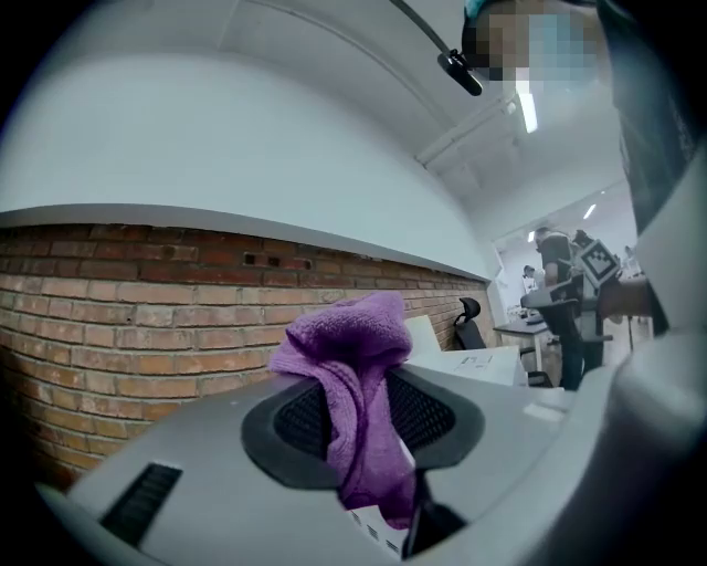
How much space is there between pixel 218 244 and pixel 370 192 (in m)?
0.658

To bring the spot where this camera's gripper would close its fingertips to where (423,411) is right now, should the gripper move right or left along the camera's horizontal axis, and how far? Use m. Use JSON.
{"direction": "right", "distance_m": 0.022}

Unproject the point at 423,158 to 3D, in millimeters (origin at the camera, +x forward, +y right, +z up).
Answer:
(1614, 788, 1439)

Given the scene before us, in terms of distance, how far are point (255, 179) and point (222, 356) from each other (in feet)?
1.624

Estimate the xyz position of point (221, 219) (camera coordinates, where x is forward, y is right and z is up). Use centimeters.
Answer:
(34.2, -34.1, 15.8)

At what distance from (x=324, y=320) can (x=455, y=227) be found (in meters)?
1.988

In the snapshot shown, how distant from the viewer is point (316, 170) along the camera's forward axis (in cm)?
55.9

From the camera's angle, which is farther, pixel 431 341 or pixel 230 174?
pixel 431 341

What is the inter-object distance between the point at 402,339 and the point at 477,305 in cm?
140.4

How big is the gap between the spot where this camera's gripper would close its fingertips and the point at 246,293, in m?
0.457

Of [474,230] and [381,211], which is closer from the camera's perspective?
[381,211]

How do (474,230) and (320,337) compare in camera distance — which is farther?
(474,230)

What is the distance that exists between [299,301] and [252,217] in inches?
11.37

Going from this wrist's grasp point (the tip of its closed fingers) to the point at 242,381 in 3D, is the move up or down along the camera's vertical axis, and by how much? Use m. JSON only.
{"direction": "down", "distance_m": 0.211}

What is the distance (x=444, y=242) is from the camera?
118.3cm

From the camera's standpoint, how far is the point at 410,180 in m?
1.187

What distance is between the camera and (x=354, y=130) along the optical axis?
907mm

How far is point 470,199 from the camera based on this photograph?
2582mm

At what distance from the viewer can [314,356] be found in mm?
86

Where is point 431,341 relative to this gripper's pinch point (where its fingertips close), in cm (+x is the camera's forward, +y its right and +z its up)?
(53.5, 30.8, -19.6)

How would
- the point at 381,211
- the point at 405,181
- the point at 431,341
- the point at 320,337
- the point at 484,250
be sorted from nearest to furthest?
1. the point at 320,337
2. the point at 431,341
3. the point at 381,211
4. the point at 405,181
5. the point at 484,250

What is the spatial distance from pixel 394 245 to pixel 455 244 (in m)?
1.022

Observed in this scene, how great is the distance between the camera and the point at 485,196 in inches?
92.94

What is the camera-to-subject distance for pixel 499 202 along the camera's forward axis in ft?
7.140

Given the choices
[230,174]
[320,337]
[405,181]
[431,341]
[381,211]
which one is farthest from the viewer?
[405,181]

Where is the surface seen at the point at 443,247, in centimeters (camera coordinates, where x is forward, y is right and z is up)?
(113.4, 64.3, 25.5)

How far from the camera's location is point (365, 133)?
1002mm
